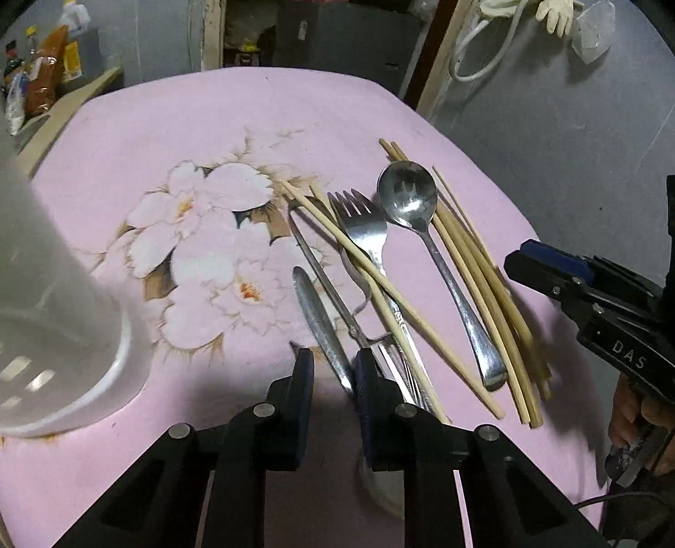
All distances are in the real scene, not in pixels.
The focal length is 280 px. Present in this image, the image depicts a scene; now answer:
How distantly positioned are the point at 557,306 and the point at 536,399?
8.8cm

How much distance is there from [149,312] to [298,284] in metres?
0.078

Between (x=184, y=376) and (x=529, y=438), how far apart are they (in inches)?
7.49

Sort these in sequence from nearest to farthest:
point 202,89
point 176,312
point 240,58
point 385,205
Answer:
point 176,312 → point 385,205 → point 202,89 → point 240,58

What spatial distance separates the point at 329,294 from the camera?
141mm

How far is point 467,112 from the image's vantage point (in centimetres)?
78.0

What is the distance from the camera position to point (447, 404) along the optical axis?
0.120 meters

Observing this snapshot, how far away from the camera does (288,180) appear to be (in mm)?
182

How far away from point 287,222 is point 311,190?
0.035m

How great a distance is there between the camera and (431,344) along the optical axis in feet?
0.448

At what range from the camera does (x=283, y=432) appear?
0.068m

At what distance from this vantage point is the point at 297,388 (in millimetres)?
86

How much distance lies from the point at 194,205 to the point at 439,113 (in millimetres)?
972

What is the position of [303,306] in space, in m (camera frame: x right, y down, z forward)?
(-0.017, 0.016, 0.134)

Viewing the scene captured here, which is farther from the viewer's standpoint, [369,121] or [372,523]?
[369,121]

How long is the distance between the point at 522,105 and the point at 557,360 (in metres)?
0.820

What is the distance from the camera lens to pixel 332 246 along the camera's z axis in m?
0.159

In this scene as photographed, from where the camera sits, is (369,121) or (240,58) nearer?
(369,121)

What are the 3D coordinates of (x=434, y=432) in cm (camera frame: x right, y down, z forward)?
(2.7, 4.2, 6.3)

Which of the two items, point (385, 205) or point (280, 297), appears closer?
point (280, 297)

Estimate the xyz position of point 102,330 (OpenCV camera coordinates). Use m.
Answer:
(-0.085, 0.019, 0.072)

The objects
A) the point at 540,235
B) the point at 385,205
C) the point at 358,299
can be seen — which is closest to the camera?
the point at 358,299

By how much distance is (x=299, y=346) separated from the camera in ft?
0.400
